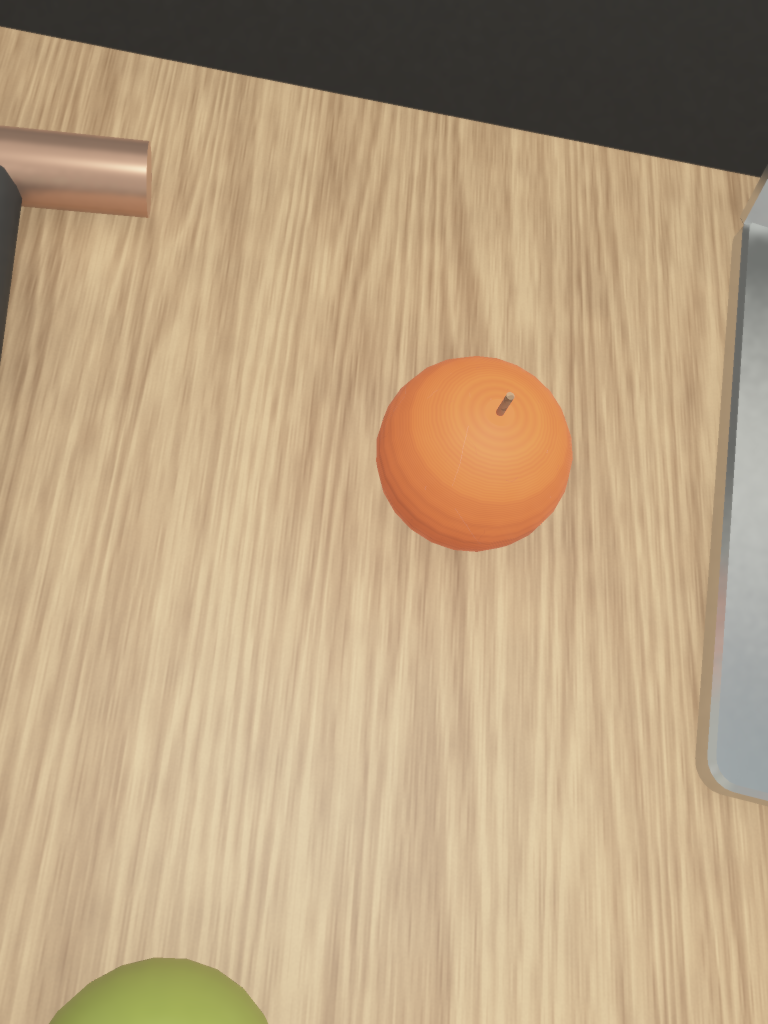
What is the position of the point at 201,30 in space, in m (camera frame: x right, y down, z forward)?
(-0.135, -0.357, 0.687)

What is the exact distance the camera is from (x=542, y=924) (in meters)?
0.28

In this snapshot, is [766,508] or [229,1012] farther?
[766,508]

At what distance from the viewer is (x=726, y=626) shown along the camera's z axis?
315mm

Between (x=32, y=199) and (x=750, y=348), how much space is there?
273mm

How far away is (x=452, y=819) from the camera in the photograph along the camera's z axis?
28.6cm

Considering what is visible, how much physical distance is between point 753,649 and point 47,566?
0.768 ft

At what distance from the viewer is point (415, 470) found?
0.913ft

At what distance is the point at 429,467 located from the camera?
27.5cm

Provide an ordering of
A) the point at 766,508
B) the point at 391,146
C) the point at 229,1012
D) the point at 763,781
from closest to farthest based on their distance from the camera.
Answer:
the point at 229,1012
the point at 763,781
the point at 766,508
the point at 391,146

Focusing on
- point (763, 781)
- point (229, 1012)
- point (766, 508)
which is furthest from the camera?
point (766, 508)

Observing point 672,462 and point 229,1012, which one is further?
point 672,462

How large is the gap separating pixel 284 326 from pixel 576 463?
11.9 cm

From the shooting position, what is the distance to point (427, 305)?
356 mm

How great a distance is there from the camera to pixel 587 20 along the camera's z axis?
2.159 ft

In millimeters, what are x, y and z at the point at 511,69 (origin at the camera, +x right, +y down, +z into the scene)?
(96, -335, 701)

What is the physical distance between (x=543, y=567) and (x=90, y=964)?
7.30 inches

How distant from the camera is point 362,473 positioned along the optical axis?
324 mm

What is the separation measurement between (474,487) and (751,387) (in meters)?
0.15

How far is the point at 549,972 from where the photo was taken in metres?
0.28

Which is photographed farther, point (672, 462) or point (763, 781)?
point (672, 462)

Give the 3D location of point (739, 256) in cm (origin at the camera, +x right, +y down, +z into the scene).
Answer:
(14.7, -10.6, 38.3)

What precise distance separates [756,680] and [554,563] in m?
0.08
